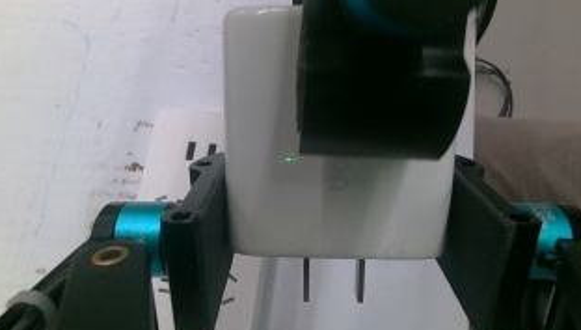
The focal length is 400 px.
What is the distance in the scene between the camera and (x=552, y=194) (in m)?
0.386

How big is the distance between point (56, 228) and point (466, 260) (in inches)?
11.06

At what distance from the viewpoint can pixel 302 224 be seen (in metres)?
0.095

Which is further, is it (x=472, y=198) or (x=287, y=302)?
(x=287, y=302)

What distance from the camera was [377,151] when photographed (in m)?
0.079

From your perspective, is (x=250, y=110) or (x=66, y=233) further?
(x=66, y=233)

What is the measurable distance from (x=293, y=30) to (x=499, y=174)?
381mm

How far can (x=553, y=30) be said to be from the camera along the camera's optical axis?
106.4 cm

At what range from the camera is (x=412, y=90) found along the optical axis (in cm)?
7.2

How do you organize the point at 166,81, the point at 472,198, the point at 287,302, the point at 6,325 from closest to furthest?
1. the point at 6,325
2. the point at 472,198
3. the point at 287,302
4. the point at 166,81

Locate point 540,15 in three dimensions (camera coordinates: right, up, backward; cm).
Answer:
(67.3, 40.0, -108.0)

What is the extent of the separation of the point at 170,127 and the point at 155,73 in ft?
0.235

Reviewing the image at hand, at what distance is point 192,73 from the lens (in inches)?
12.27

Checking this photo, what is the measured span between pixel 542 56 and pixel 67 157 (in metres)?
1.141

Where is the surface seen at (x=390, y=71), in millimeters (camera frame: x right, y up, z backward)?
(17, 16, -71)

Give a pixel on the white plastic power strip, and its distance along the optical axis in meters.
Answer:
[181,155], 0.259 meters

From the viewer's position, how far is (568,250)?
0.233 ft

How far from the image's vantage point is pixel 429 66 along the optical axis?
0.070 metres
